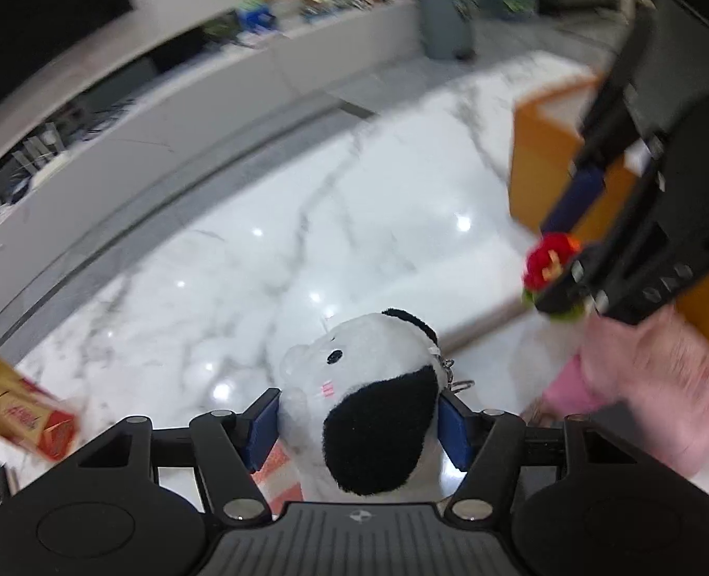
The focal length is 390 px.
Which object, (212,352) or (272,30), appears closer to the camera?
(212,352)

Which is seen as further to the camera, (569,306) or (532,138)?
(532,138)

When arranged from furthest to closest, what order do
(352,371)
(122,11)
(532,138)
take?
1. (122,11)
2. (532,138)
3. (352,371)

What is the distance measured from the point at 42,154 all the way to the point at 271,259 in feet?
5.153

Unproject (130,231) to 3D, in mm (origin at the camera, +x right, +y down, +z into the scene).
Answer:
(-825, -214, 1258)

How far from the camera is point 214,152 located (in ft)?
4.768

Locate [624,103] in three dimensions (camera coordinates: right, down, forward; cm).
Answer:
(11.9, -8.3, 12.7)

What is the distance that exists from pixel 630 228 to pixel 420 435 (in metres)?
0.108

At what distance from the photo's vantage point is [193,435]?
0.085 metres

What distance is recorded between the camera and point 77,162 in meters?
1.165

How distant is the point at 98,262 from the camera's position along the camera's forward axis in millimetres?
1194

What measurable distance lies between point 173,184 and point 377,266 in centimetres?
133.6

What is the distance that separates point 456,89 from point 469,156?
7.69 inches

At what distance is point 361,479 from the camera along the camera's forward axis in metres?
0.124

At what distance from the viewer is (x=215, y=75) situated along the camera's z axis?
1304 mm

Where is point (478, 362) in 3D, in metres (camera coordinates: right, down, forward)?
(0.088, 0.052, 0.264)

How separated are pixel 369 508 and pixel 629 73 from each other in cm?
19.2

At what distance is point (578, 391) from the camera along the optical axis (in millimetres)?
202

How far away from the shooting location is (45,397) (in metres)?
0.267

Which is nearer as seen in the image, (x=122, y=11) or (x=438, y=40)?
(x=122, y=11)

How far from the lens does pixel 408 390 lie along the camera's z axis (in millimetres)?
132

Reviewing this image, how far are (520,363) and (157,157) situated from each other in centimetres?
155.5

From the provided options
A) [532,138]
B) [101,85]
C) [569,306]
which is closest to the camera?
[569,306]
